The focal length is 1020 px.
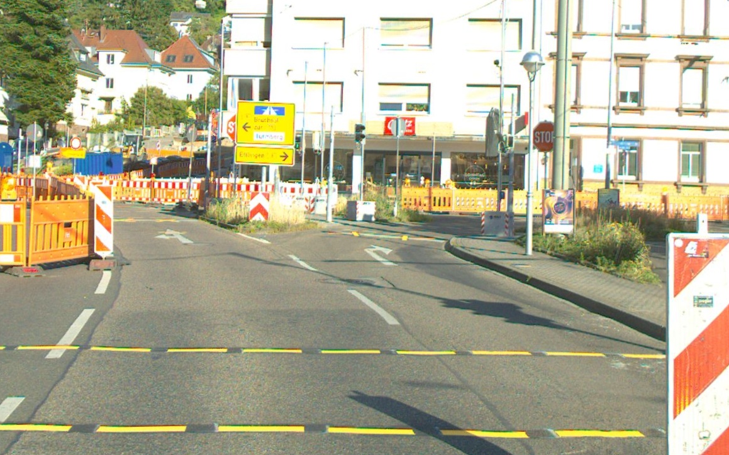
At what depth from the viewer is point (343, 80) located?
161ft

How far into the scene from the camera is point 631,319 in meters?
11.6

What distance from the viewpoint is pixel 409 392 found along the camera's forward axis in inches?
289

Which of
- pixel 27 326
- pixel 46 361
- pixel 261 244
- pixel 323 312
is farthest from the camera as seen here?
pixel 261 244

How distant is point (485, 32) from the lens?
48435mm

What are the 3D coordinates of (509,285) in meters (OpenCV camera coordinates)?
(2.08, 0.79, 14.86)

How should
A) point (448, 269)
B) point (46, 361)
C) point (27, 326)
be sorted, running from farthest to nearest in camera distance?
point (448, 269), point (27, 326), point (46, 361)

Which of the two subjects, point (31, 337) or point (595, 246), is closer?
point (31, 337)

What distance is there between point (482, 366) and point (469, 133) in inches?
1594

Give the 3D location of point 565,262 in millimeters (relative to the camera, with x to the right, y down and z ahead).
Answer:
(3493, 568, 18043)

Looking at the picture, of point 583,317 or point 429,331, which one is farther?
point 583,317

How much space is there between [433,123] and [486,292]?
33.9m

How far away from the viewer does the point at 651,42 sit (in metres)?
48.3

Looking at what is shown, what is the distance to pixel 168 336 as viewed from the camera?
376 inches

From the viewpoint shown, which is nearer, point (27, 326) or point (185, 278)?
point (27, 326)

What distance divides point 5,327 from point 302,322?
2.98 metres

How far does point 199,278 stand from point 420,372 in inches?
292

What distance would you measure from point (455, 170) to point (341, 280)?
112ft

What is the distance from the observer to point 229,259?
18324 millimetres

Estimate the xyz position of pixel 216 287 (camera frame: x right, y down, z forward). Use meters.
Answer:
(-1.99, 0.77, 13.60)

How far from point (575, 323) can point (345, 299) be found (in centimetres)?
280

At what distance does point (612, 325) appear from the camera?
1127cm

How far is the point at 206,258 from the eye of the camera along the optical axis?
18.3m
